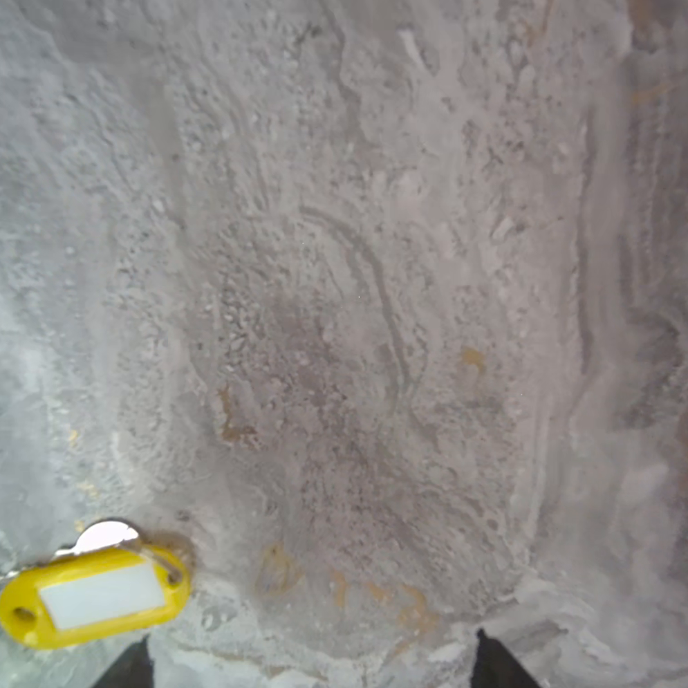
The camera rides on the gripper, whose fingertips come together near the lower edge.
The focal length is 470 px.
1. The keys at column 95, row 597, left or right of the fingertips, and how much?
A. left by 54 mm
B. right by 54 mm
A. left by 54 mm
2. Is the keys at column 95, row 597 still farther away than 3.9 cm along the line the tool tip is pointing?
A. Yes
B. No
B. No
